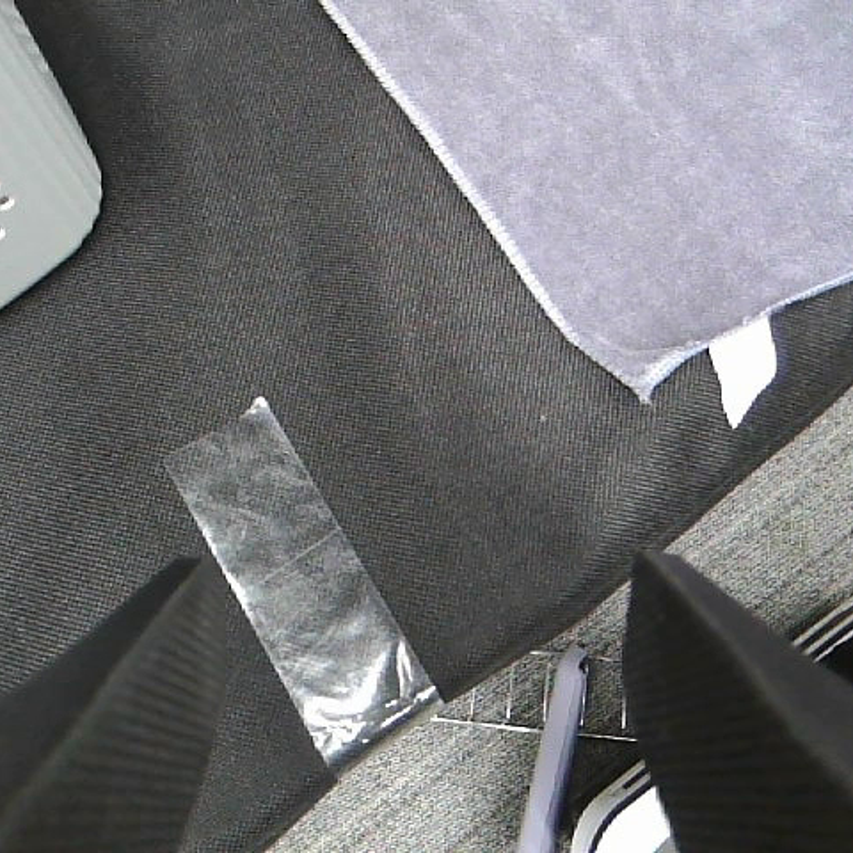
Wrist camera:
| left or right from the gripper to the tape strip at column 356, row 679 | Left. |
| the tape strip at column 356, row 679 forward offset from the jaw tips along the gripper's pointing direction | 0.15 m. |
